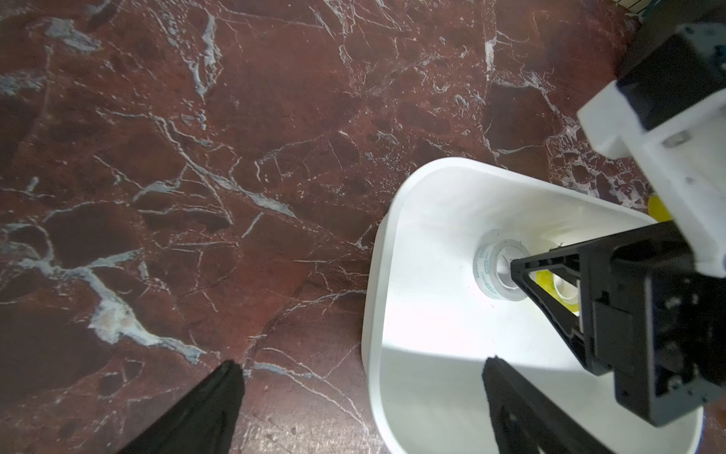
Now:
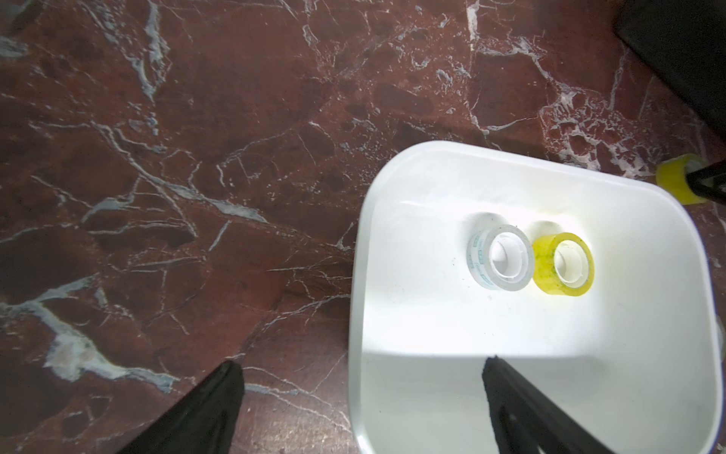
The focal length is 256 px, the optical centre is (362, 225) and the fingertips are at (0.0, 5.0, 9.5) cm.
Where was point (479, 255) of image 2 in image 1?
[485, 266]
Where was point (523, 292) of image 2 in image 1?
[523, 303]
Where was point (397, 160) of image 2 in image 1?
[422, 171]
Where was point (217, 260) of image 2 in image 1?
[249, 246]
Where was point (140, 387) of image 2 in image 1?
[170, 355]
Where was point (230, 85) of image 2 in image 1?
[272, 92]
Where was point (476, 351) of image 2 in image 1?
[478, 355]
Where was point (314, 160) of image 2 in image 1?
[340, 165]
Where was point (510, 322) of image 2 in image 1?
[510, 331]
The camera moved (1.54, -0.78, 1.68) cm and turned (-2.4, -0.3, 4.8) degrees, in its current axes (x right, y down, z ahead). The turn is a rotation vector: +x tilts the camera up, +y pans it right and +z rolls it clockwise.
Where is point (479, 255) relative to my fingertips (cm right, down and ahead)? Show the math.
Same point in image 1: (485, 266)
Lens distortion: small, but non-square pixels can throw off triangulation
Depth by eye ~ 19.6 cm
Right of the camera = (x - centre x) * depth / focal length = (479 - 362) * 19.6 / 256 = 9.0 cm
Down from the camera = (y - centre y) * depth / focal length = (255 - 225) * 19.6 / 256 = 2.3 cm
From the fingertips = (right, down, depth) - fingertips = (9.0, 2.3, 19.6) - (0.0, 5.0, 9.5) = (9.0, -2.7, 10.1) cm
Would the fingertips close on that exact spot? no
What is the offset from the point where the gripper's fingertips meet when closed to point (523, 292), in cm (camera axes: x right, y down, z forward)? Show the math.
Same point in image 1: (523, 303)
Lens distortion: small
With the camera's turn undone = (523, 303) rotated by (2.4, 0.3, -4.8) degrees = (529, 278)
Disparity in y = 278 - 292 = -14 px
Pixels from centre = 278 - 225 = 53 px
Depth = (focal length * move down - pixels from centre * move ahead) / disparity = (256 * (-0.78) - 53 * 1.68) / (-14) = (-199.68 - 89.04) / (-14) = -288.72 / (-14) = 20.6 cm
Right of the camera ~ 13.0 cm
Down from the camera ~ 5.0 cm
From the fingertips = (right, down, depth) - fingertips = (13.0, 5.0, 20.6) - (0.0, 5.0, 9.5) = (13.0, 0.0, 11.1) cm
Would the fingertips close on that exact spot? no
